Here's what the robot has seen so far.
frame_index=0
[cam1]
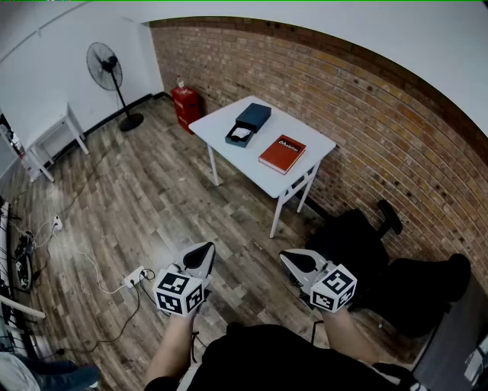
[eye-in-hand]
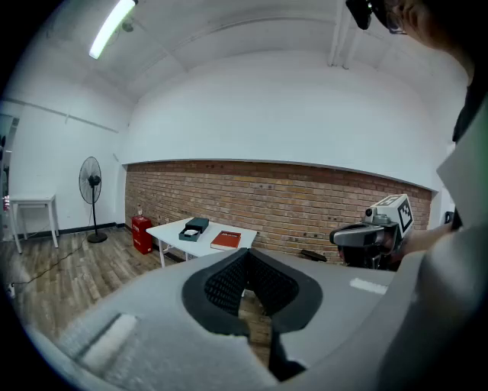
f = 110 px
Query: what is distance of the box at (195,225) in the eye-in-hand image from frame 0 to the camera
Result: Roughly 88.3 cm.
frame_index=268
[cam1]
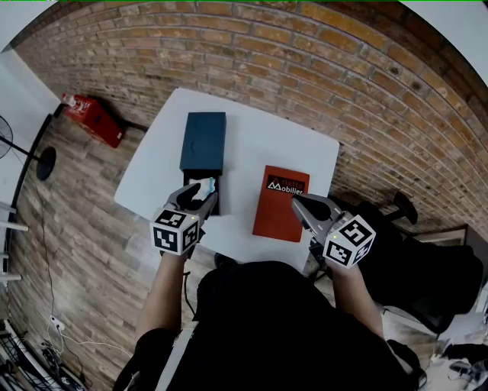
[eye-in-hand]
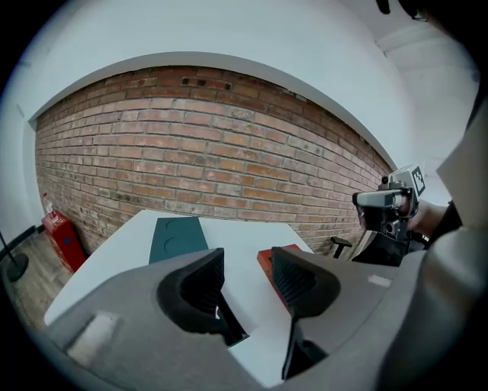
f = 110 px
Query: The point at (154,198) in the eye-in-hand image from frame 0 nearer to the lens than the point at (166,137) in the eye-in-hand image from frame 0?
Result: Nope.
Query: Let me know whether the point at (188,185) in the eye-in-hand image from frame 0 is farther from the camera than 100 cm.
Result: Yep.
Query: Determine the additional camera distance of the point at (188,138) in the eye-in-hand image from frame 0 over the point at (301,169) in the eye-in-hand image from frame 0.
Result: by 17.0 cm
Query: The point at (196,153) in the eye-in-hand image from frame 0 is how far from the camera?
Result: Looks like 114.7 cm.
